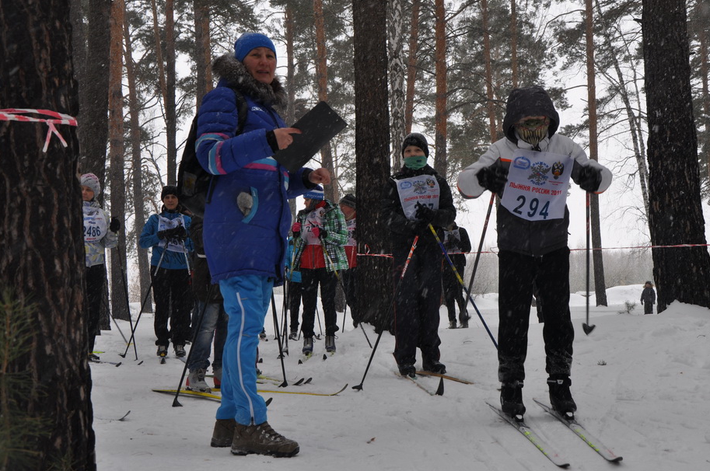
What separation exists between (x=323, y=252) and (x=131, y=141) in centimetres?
1199

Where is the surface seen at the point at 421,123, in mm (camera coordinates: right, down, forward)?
(2620, -4419, 25069)

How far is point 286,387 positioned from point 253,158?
283 cm

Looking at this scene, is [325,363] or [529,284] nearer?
[529,284]

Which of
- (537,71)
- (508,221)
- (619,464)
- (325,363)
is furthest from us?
(537,71)

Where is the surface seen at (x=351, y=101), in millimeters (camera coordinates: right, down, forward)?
(-117, -5160, 24393)

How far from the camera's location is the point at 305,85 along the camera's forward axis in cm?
2455

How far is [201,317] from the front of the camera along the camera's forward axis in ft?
15.8

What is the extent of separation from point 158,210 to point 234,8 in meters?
11.1

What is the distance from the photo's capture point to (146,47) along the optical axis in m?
20.4

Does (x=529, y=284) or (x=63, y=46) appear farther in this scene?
(x=529, y=284)

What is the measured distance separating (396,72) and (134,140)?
9.70 meters

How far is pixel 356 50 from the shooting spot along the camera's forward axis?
27.3 feet

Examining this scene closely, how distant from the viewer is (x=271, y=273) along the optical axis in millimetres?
3311

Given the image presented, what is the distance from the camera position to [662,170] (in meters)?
7.05

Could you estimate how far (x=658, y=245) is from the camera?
22.7 ft

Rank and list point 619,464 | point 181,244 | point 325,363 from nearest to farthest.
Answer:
point 619,464
point 325,363
point 181,244

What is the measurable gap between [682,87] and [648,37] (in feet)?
2.31

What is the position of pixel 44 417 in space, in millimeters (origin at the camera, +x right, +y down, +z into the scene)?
(-1071, 630, 2212)

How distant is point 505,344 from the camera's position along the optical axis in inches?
157

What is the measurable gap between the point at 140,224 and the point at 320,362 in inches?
843

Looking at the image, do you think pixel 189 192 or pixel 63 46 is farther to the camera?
pixel 189 192

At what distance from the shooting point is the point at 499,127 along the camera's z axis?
21.0 meters
